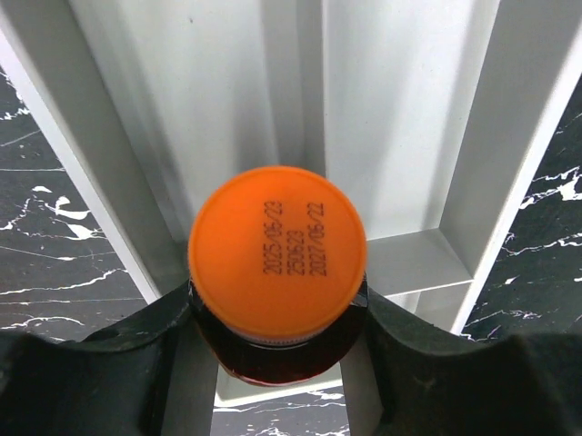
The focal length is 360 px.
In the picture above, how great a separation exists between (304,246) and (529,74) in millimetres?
99

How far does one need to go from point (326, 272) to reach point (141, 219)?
0.09 meters

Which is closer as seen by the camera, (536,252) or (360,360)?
(360,360)

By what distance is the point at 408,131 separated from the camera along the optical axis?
0.465 feet

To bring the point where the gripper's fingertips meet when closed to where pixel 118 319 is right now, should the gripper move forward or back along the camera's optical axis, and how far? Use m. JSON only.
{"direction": "forward", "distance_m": 0.048}

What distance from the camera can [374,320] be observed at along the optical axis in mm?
83

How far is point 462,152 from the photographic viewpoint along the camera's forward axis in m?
0.15

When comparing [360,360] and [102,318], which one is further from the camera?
[102,318]

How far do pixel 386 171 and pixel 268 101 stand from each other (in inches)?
2.40

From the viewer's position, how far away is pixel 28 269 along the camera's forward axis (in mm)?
162

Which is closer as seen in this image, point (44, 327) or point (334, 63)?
point (334, 63)

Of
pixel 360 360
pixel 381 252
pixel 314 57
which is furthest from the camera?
pixel 381 252

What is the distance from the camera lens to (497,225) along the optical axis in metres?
0.14

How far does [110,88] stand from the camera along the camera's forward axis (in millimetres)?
115

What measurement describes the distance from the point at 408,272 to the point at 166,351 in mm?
133

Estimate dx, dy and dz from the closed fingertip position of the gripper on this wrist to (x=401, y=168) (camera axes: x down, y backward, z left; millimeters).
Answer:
(-41, -5, -52)

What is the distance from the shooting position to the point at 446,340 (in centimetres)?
6.7

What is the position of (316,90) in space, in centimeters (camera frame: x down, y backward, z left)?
(-4.6, -12.5, -1.1)

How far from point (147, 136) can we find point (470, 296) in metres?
0.16

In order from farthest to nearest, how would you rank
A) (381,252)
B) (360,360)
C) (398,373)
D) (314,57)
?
(381,252) → (314,57) → (360,360) → (398,373)

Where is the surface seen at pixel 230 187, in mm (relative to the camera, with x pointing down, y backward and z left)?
(-7, -82, 12)

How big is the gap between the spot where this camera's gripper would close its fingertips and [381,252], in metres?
0.06

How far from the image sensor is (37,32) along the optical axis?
85 mm

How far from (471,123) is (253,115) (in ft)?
0.29

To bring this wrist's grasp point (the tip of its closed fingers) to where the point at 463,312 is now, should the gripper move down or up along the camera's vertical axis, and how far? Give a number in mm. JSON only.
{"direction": "down", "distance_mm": 28}

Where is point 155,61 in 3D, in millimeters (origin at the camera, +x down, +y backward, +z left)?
(-50, -111, 40)

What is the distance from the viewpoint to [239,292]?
0.07 metres
